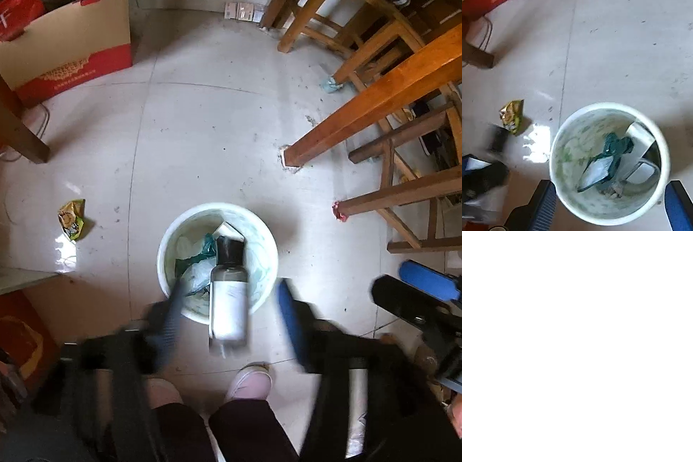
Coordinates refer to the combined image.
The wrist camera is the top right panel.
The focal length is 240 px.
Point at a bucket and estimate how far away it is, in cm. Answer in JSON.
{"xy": [663, 176], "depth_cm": 32.2}
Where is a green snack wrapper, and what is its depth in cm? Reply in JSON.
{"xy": [512, 110], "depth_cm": 59.1}
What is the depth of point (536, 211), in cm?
9.4
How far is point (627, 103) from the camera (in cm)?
53.0
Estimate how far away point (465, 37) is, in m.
0.712
